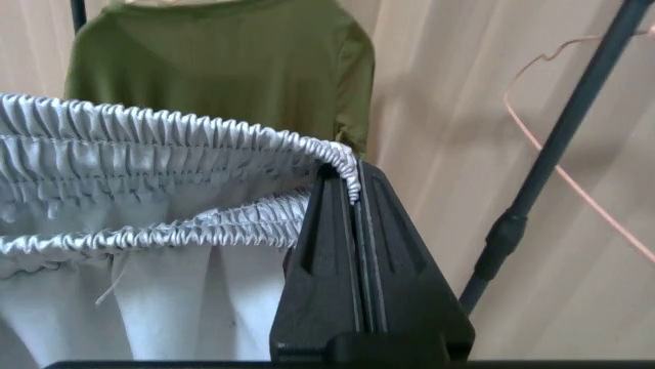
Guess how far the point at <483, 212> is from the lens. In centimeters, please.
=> I'd estimate 59.2 centimeters.
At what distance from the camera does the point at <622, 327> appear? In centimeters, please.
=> Approximately 62.3 centimeters.
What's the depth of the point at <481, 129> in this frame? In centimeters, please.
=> The point at <481, 129> sits about 52.4 centimeters away.
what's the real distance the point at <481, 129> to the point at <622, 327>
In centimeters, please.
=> The distance is about 49.2 centimeters.
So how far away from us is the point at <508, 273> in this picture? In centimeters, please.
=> Roughly 63.9 centimeters from the viewpoint.
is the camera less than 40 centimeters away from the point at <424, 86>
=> No.
